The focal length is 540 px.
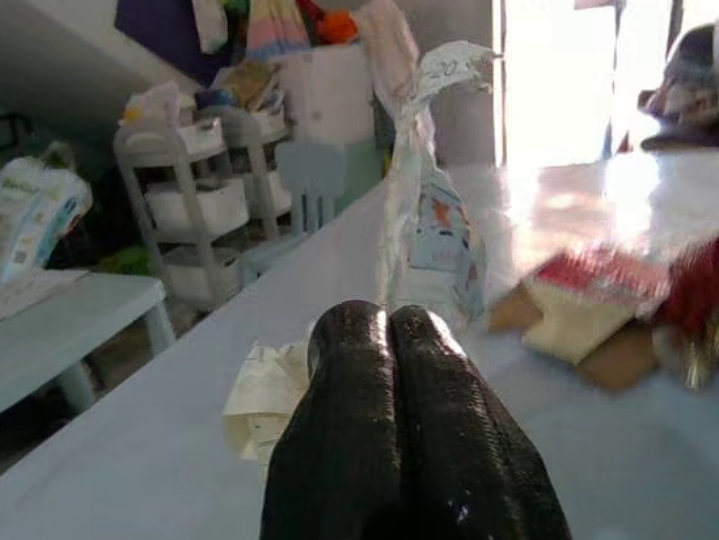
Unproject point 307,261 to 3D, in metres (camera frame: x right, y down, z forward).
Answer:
(-0.055, -0.008, 0.549)

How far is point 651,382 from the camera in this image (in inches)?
11.40

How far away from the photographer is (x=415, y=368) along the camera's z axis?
0.074 m

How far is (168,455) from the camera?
0.927 ft

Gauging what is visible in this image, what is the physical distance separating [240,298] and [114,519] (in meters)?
0.253

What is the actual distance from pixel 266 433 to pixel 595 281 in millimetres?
289

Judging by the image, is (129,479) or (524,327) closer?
(129,479)

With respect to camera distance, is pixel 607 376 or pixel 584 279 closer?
pixel 607 376

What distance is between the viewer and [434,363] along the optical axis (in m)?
0.075

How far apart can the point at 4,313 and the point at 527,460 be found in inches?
56.98

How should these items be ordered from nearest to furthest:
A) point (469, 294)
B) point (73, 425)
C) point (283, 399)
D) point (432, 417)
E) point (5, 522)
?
point (432, 417) → point (283, 399) → point (469, 294) → point (5, 522) → point (73, 425)

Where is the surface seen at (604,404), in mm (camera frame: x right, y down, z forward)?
(128, 70, 278)

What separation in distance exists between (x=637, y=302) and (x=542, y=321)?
5.4 cm

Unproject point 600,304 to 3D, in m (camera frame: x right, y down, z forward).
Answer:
(0.145, 0.021, 0.322)

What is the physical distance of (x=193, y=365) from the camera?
1.231 feet

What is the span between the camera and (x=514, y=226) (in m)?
0.580

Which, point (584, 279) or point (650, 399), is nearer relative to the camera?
point (650, 399)

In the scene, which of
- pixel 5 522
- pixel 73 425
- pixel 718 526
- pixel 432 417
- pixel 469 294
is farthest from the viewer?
pixel 73 425

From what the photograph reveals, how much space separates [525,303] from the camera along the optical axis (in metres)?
0.363

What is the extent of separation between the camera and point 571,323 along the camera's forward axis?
12.58 inches

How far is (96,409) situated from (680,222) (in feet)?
1.761

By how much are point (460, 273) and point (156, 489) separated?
0.641 ft

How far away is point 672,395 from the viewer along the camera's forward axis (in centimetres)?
27.8
